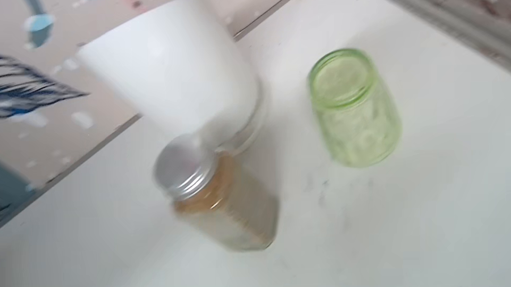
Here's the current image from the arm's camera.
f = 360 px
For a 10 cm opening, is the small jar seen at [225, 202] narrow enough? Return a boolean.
True

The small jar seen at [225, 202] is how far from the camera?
Maybe 0.254 m.

